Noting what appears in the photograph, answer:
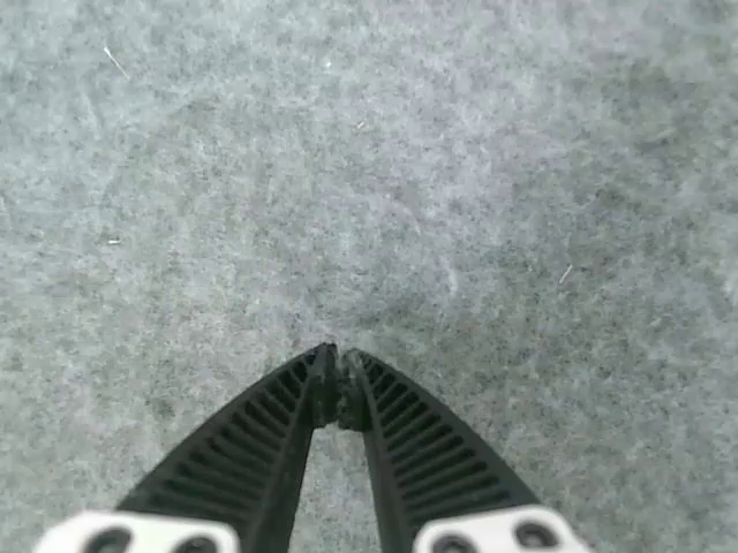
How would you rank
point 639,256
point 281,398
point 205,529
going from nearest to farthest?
point 205,529, point 281,398, point 639,256

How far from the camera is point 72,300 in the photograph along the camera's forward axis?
5.66 inches

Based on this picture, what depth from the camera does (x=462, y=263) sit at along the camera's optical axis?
0.452 ft

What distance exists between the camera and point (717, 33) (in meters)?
0.143

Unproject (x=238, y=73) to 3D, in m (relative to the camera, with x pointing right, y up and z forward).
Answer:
(-0.041, 0.059, 0.150)

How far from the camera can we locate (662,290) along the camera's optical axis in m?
0.134

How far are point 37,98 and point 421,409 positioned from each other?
0.143 m

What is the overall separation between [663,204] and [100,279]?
0.153 metres

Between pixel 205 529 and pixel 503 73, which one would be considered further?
pixel 503 73

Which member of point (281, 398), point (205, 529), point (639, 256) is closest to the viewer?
point (205, 529)

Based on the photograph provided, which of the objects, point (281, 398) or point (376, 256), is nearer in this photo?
point (281, 398)

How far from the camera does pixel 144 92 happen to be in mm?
151

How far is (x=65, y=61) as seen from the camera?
154mm

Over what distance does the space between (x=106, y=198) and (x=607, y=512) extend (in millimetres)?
155

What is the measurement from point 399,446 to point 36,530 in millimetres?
109

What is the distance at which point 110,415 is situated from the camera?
140mm

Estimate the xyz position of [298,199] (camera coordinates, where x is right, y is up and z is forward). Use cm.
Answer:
(-2.3, 2.1, 14.4)

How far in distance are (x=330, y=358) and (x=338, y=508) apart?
38 millimetres

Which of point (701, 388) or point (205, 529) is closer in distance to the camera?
point (205, 529)

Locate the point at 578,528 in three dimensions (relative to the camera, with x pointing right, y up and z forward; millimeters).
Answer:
(48, -61, 127)

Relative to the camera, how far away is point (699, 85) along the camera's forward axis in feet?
0.462

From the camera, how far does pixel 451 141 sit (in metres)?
0.143

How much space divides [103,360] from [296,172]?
7.3 centimetres
